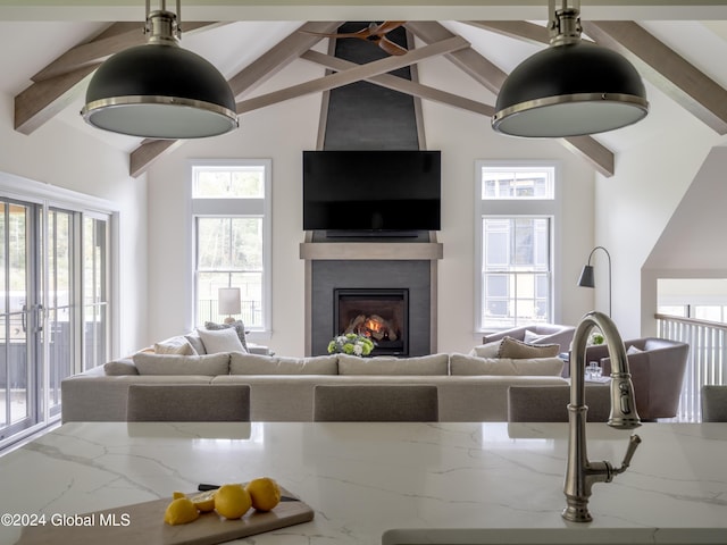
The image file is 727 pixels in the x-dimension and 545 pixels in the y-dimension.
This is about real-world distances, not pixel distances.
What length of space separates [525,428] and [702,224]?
4941 millimetres

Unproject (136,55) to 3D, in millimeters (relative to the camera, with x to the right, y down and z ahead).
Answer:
(-588, -564, 1556)

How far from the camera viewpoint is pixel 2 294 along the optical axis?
4766mm

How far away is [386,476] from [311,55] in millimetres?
6564

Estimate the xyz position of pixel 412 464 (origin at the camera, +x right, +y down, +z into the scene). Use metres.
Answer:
(0.14, 0.55, 1.72)

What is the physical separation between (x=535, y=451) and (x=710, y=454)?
1.72 feet

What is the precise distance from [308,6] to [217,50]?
3.62 m

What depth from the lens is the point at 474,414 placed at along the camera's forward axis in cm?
389

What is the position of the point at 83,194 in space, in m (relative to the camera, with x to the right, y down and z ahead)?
(-2.81, -0.78, 6.01)

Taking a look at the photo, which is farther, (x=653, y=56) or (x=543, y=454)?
(x=653, y=56)

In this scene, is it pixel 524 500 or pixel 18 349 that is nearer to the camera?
pixel 524 500

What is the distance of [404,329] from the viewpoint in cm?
793

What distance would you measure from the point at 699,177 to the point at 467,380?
3.27 m

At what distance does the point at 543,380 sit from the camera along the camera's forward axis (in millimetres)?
3914

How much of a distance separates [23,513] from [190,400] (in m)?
1.04

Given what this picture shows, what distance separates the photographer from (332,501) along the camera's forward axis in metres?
1.45

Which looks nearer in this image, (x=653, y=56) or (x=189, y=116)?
(x=189, y=116)

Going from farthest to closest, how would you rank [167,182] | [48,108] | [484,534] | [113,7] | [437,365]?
[167,182]
[48,108]
[437,365]
[113,7]
[484,534]

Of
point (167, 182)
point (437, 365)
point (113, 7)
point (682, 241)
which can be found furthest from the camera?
point (167, 182)

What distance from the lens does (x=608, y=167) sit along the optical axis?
7.34m

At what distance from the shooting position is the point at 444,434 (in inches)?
81.0

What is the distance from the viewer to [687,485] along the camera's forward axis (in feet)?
5.10

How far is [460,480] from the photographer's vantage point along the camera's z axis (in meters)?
1.58
